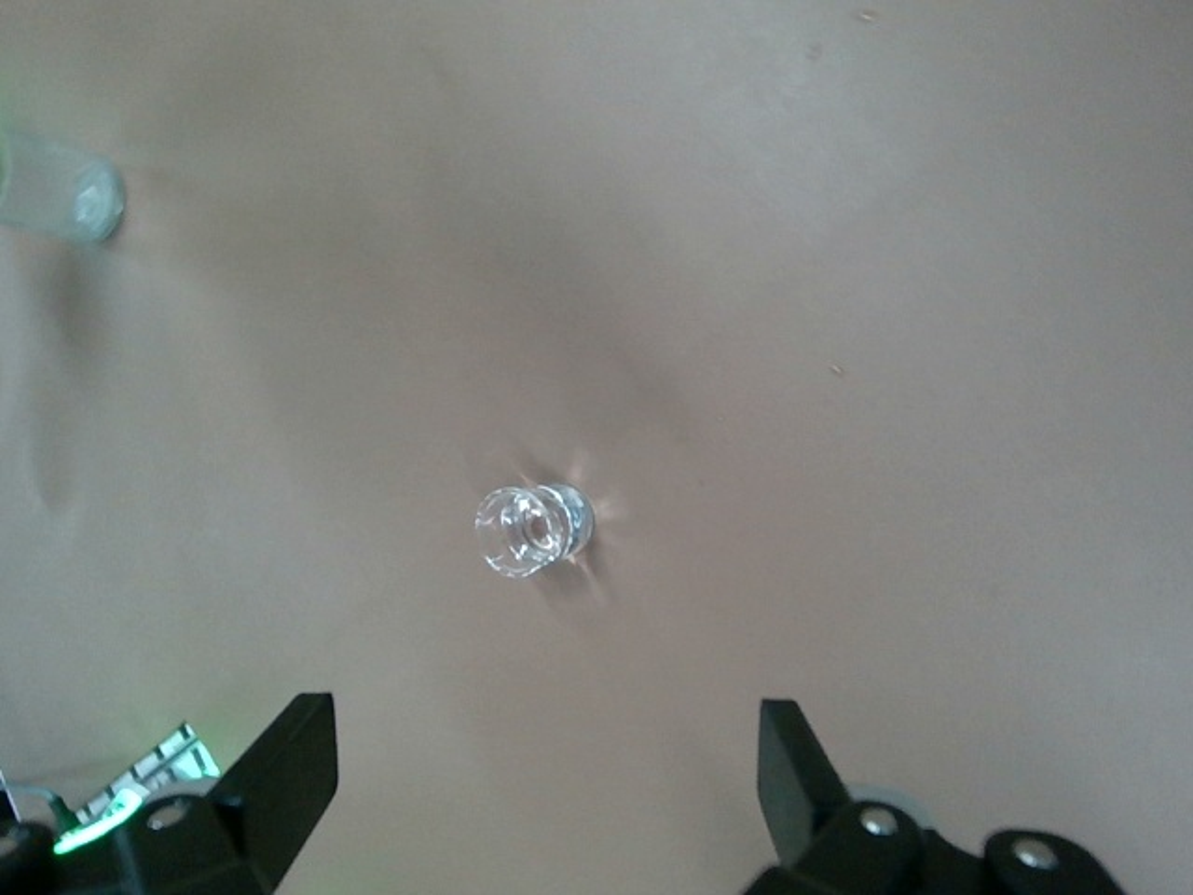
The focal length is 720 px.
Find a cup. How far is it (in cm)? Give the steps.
Pixel: (60, 191)
Opposite edges: (46, 234), (68, 145)
Span in pixels = sqrt((68 - 46)^2 + (234 - 145)^2) = 92 px
True span: about 7.2 cm
Depth = focal length * true span / span in pixels = 720 * 7.2 / 92 = 56.3 cm
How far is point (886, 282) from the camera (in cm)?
36.5
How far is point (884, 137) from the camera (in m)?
0.363
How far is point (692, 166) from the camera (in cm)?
40.3
